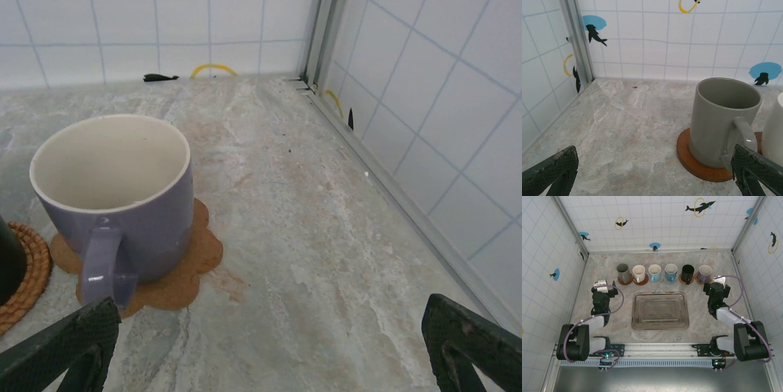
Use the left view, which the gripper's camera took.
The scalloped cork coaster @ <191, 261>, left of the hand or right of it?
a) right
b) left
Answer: b
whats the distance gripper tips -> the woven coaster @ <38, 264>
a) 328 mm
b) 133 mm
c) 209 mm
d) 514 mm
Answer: c
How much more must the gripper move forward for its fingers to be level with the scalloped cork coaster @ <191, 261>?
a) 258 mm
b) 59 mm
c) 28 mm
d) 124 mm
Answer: d
